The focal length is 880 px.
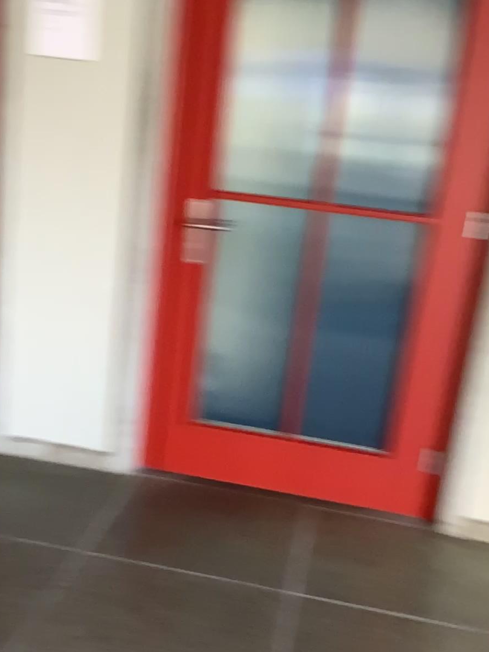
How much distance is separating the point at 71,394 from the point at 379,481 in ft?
4.00

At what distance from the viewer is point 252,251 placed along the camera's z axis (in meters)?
4.09

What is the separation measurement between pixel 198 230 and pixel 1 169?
0.77 meters

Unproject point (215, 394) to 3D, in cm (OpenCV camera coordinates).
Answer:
(-14, 34, 425)

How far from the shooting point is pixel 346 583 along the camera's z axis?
2.78 metres

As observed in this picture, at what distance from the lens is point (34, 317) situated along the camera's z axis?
131 inches

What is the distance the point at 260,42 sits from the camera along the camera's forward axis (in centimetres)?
385

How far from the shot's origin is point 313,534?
309 centimetres

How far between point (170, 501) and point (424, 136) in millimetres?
1567

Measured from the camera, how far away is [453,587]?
2842 mm

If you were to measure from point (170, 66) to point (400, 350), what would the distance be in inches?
50.8

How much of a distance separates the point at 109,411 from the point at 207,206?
34.2 inches

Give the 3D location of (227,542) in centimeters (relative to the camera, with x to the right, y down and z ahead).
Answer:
(-6, 73, 295)

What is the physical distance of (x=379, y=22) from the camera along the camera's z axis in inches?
116

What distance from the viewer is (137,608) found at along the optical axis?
2492 millimetres

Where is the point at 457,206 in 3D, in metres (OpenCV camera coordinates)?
(0.72, -0.40, 3.03)

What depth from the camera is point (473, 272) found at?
10.2 feet
